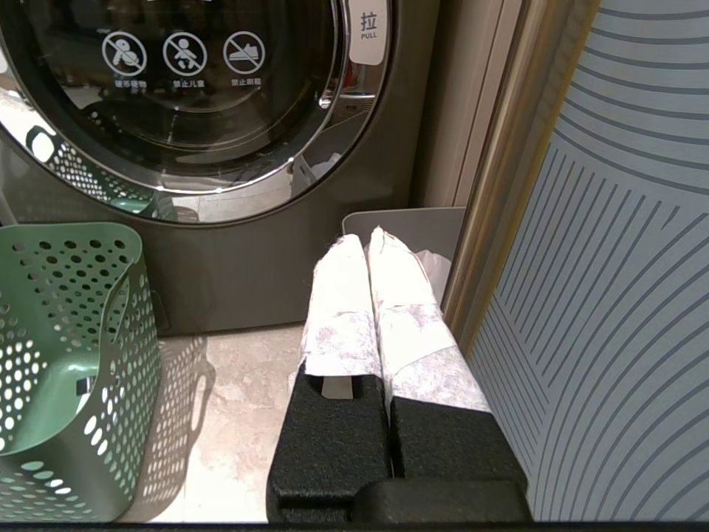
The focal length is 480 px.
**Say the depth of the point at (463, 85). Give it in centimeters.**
69.5 centimeters

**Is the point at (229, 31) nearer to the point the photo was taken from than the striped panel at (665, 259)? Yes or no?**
No

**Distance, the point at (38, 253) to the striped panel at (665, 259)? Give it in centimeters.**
82.4 centimeters

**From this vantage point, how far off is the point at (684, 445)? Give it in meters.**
0.290 meters

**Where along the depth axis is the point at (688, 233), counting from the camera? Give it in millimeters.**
260 millimeters

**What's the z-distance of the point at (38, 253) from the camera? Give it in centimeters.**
73.7 centimeters

